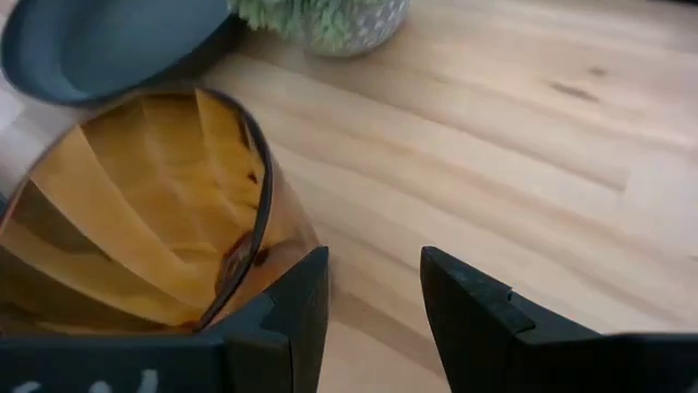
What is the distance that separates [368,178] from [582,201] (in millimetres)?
114

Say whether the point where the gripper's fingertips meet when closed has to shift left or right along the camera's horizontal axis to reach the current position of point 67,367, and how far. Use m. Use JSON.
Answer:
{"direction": "left", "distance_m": 0.039}

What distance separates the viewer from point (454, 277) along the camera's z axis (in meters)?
0.082

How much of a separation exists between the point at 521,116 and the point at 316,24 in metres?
0.128

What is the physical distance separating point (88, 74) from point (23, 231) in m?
0.248

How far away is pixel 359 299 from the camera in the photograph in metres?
0.186

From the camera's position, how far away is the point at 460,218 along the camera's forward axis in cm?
19.1

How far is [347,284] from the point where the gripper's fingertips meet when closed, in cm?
8.6

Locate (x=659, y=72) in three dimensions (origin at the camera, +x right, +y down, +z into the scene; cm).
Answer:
(17.8, -7.2, 19.9)

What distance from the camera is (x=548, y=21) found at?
230mm

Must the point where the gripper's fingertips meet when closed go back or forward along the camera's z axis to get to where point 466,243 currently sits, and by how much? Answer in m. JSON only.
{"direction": "forward", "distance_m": 0.076}

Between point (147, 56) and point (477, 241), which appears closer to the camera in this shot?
point (477, 241)

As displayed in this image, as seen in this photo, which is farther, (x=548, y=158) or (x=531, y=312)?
(x=548, y=158)

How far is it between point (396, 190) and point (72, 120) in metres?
0.280

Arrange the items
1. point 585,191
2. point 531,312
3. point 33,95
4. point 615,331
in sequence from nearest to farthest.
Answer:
1. point 531,312
2. point 615,331
3. point 585,191
4. point 33,95

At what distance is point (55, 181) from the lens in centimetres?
12.5

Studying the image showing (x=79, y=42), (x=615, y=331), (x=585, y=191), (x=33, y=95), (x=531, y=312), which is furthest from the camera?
(x=79, y=42)

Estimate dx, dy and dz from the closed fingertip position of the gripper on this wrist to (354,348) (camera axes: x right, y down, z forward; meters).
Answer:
(-0.006, 0.056, 0.067)

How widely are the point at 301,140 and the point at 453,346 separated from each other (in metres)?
0.177

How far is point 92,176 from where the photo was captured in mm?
133

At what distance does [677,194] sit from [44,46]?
477 mm

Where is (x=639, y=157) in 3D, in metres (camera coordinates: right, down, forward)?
(0.153, -0.022, 0.183)

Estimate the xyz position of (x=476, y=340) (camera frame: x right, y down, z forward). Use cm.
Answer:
(2.6, 2.8, 7.1)

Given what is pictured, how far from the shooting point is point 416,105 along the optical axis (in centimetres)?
22.6

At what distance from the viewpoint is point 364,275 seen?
19.0cm

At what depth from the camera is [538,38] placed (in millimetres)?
226

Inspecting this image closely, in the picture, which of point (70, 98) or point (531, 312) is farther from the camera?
point (70, 98)
